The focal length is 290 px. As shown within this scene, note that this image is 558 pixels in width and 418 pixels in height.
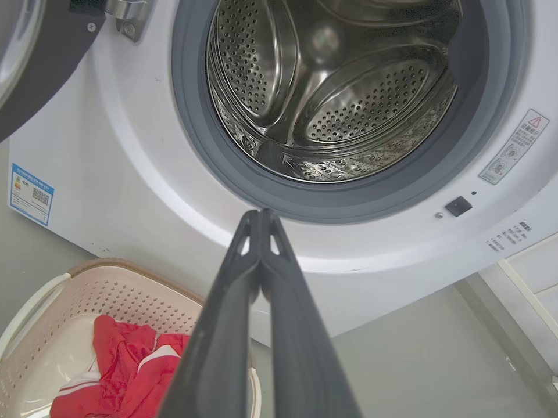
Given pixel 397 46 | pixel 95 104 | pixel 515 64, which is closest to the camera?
pixel 515 64

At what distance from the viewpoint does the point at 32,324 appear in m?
0.308

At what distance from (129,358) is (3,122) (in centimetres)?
32.0

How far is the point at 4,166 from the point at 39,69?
0.417 metres

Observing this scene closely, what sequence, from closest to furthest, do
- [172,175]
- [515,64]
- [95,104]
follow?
1. [515,64]
2. [95,104]
3. [172,175]

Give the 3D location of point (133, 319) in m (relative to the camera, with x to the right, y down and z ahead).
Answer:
(-0.247, 0.189, 0.474)

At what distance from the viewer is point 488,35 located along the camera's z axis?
0.243 meters

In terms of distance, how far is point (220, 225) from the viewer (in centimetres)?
42.7

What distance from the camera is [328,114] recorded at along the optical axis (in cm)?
70.3

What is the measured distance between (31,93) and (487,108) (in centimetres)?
42.1

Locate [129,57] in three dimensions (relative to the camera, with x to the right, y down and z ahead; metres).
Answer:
(-0.162, -0.165, 0.294)

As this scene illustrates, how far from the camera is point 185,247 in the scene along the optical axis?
17.37 inches

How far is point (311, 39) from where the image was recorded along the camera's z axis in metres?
0.599

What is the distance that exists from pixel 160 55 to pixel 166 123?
0.077m

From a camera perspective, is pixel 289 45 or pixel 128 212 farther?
pixel 289 45

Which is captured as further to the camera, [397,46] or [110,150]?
[397,46]

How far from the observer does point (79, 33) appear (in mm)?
222

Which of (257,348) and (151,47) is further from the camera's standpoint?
(257,348)

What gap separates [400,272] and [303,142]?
447 millimetres

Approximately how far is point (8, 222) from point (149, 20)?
44.2 centimetres

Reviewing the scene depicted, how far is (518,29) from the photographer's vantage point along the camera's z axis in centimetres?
23.7

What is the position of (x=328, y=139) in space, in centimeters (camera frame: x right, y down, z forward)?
(12.5, -18.1, 74.1)

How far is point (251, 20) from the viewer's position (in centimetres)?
59.3
